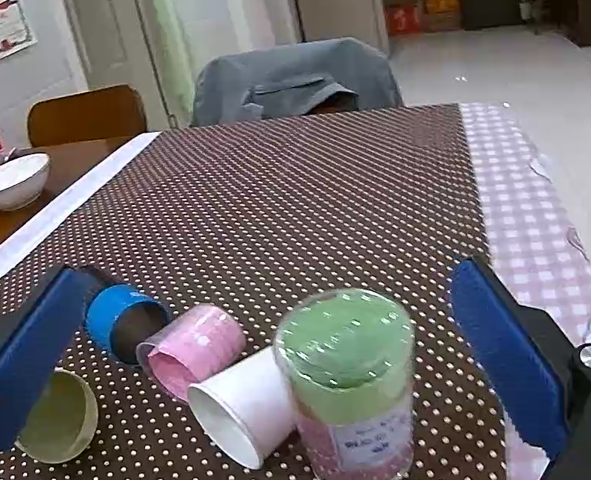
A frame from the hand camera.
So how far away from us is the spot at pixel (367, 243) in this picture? ~19.3 inches
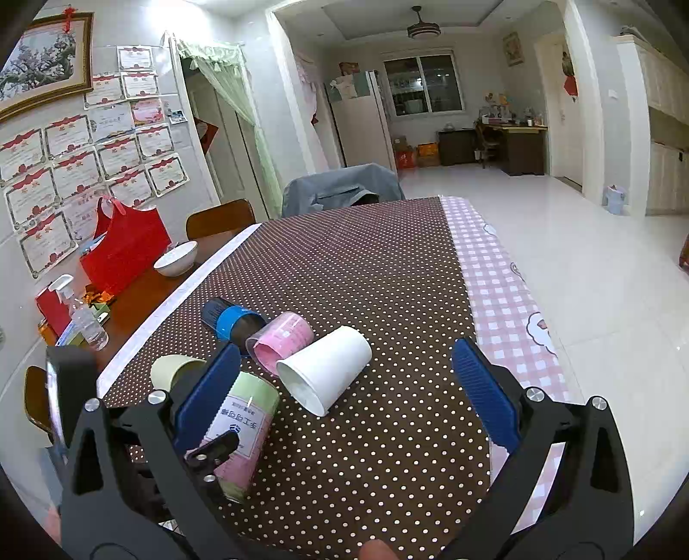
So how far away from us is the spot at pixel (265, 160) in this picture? ~88.3 inches
